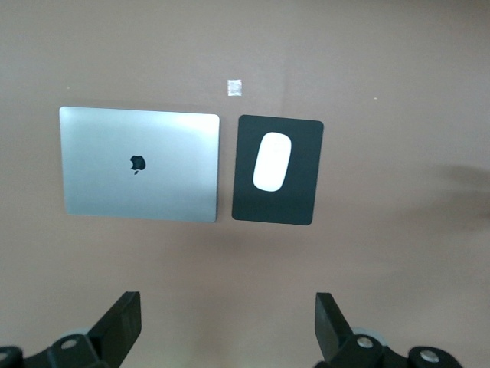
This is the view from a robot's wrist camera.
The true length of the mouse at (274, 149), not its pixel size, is 4.5 inches.
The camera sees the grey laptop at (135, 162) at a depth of 22.7 inches.
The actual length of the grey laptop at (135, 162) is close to 12.1 inches.
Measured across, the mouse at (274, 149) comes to 2.4 inches.
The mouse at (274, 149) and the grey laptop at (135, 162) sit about 10.7 inches from each other.
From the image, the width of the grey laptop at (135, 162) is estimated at 8.3 inches.
